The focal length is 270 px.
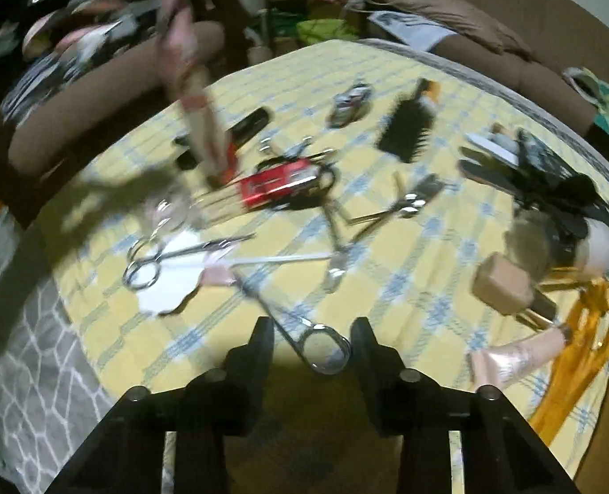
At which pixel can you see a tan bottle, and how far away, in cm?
(502, 286), 11.5 cm

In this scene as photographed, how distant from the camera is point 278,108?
9.39 inches

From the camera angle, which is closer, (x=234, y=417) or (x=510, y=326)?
(x=234, y=417)

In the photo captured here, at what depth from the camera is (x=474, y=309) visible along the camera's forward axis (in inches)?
4.87

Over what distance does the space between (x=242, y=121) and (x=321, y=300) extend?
161 mm

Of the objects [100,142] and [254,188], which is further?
[100,142]

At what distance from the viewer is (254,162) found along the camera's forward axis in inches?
7.56

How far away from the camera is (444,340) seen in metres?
0.12

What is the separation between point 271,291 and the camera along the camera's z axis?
13.5cm

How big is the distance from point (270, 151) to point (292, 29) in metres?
1.44

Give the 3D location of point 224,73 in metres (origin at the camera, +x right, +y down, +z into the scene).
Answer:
(-0.254, -0.546, 0.711)

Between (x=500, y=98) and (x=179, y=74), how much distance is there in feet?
1.39

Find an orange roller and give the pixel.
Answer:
(584, 344)

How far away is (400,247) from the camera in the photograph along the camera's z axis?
0.15 meters

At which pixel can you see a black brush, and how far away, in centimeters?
[407, 124], 21.2 centimeters

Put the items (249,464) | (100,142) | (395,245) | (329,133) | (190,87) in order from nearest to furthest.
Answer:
(249,464) < (190,87) < (395,245) < (329,133) < (100,142)

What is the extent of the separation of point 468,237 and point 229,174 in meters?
0.16

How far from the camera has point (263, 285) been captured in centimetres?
13.7

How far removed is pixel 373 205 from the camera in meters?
0.17

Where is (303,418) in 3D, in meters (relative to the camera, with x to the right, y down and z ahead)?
(-0.001, 0.073, 0.100)
